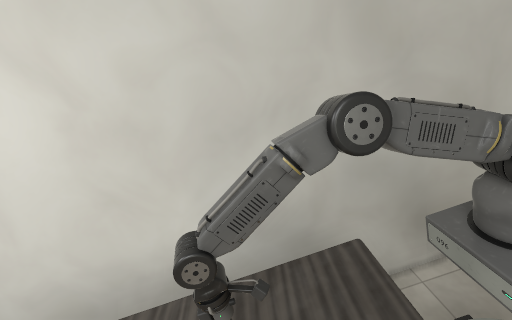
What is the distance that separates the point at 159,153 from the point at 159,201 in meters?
0.23

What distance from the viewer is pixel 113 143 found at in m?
1.06

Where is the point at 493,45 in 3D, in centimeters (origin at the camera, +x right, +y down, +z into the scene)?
(101.1, -48.7, 109.7)

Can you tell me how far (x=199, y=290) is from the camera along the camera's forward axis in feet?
1.43

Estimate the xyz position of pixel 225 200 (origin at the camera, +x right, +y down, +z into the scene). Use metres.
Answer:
(-0.048, 0.064, 0.408)

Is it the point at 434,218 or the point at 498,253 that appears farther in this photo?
the point at 434,218

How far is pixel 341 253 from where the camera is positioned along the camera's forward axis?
29.58 inches

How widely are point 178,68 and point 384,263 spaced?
1.45m

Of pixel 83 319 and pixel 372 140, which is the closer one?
pixel 372 140

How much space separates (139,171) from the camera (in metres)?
1.11

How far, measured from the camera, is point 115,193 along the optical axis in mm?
1137

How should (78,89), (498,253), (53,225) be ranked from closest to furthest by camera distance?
(498,253) → (78,89) → (53,225)

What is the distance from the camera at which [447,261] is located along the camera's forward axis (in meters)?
1.45

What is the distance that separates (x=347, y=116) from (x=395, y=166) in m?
1.02

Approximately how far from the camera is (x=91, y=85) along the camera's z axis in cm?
98.2

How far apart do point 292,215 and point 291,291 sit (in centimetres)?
59.7

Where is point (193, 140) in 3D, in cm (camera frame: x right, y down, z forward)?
(-26.5, -8.3, 109.5)

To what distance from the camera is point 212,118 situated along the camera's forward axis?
42.23 inches

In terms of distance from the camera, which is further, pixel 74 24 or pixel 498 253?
pixel 74 24

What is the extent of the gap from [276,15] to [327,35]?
0.21 metres

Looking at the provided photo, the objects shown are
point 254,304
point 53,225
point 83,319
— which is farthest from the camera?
point 83,319

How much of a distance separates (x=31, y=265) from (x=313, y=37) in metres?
1.62

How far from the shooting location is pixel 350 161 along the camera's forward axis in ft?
3.97
